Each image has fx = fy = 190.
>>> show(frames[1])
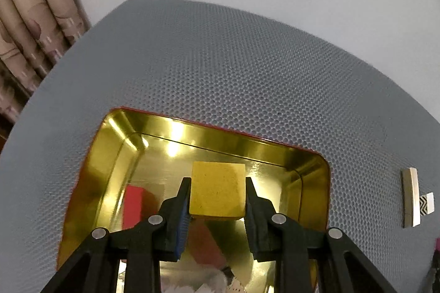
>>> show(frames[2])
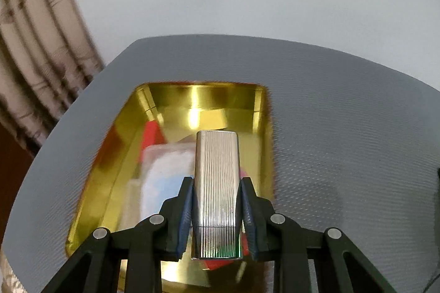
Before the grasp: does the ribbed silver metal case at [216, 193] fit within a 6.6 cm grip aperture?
yes
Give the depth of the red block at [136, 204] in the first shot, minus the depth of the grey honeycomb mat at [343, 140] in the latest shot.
-7.2 cm
